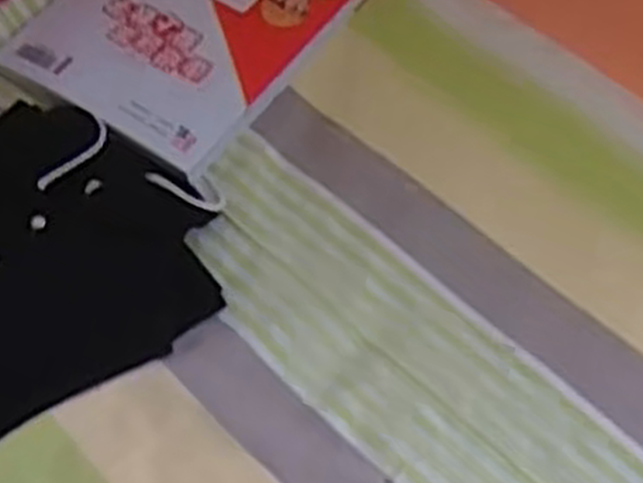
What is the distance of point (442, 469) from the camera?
529mm

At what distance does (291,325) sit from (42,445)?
0.146m

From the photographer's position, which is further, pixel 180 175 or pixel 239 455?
pixel 180 175

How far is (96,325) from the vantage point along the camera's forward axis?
0.569 metres

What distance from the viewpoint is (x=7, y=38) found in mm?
692

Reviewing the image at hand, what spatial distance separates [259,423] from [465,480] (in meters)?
0.110

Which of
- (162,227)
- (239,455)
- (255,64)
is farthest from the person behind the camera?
(255,64)

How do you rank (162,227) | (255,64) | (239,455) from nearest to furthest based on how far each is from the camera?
(239,455) < (162,227) < (255,64)

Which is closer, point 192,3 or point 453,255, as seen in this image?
point 453,255

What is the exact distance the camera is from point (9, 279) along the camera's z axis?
58.0cm

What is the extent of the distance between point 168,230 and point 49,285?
0.238 ft

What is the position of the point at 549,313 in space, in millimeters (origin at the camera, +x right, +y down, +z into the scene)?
(126, 40, 574)

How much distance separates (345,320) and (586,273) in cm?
13.7

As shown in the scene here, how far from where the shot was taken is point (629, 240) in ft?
1.931

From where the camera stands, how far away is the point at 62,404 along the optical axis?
0.550m

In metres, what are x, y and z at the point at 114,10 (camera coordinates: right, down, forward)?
(-0.136, -0.152, 0.688)

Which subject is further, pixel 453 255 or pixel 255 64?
pixel 255 64

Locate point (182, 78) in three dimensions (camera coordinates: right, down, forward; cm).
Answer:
(-8.8, -10.3, 66.0)

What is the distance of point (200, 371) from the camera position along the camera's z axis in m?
0.558

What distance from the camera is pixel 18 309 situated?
0.573m

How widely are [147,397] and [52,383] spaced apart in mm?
51

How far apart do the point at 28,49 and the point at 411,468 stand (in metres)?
0.371

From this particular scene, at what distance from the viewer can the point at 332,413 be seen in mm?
544
